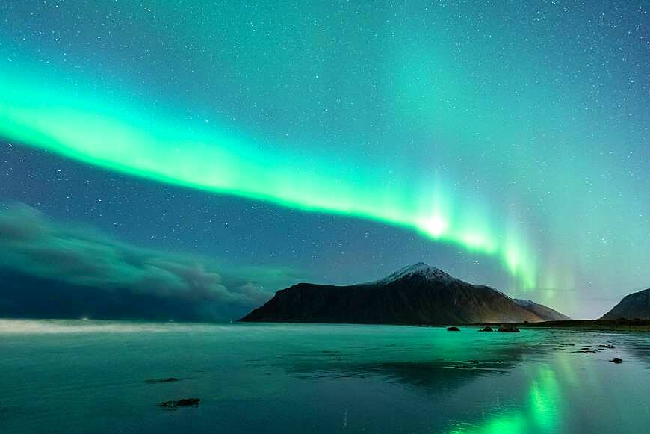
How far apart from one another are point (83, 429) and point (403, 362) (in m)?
33.6

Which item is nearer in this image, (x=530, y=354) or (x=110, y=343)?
(x=530, y=354)

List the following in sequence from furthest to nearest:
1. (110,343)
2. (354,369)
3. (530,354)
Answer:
(110,343)
(530,354)
(354,369)

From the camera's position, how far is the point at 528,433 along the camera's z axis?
16.1 metres

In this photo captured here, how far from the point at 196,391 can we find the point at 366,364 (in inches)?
802

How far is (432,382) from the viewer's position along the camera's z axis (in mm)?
28359

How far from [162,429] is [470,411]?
14329mm

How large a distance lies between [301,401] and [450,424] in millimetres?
8478

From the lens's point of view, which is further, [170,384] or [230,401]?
[170,384]

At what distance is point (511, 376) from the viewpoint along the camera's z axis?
3208 cm

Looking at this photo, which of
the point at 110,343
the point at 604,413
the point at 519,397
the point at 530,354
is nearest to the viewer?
the point at 604,413

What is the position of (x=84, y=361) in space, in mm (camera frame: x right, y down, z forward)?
(-26473, 16025, 42817)

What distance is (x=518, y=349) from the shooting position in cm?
6518

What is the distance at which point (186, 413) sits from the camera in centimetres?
1878

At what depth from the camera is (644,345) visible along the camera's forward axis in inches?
2696

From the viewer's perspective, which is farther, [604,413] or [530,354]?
[530,354]

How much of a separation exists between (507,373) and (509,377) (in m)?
2.32

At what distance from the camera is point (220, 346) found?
68.4m

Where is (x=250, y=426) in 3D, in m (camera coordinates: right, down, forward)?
(-3.21, 9.10, 16.87)

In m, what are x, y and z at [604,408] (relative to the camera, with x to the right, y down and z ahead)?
(14.40, 9.97, 20.70)

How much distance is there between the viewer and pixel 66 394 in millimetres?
24125

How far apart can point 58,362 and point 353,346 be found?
47195mm

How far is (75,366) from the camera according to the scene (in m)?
38.1
